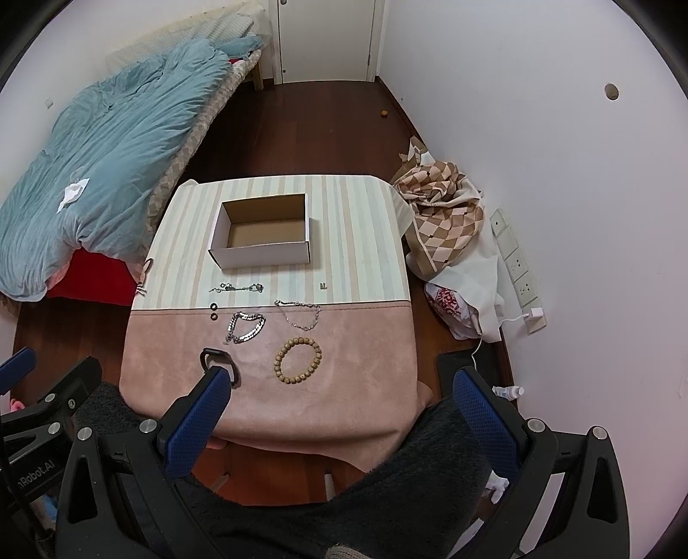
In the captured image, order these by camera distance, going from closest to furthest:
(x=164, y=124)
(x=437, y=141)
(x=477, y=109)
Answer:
(x=164, y=124), (x=477, y=109), (x=437, y=141)

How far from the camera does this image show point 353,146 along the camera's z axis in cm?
137.9

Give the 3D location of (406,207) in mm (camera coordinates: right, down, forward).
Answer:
(177, -230, 685)

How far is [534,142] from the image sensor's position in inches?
21.21

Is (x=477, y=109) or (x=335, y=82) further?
(x=335, y=82)

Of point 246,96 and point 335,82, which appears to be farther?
point 335,82

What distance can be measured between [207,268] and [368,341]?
0.342 m

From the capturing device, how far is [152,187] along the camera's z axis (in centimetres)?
54.3

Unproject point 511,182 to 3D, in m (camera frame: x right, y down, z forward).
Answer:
(0.566, -0.369, 0.701)

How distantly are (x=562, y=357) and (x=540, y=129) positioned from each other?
0.657 meters

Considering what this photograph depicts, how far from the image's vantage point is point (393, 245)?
52.9 cm

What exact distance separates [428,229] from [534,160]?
1.491 feet

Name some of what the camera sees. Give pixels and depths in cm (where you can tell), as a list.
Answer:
- black band [214, 354]
- wooden bead bracelet [298, 360]
- box [262, 253]: 45.6 cm

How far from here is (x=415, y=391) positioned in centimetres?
40.5

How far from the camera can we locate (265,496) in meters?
0.633

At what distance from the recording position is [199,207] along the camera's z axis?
0.556m

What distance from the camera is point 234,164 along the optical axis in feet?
4.189

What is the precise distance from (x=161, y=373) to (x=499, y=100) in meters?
1.222
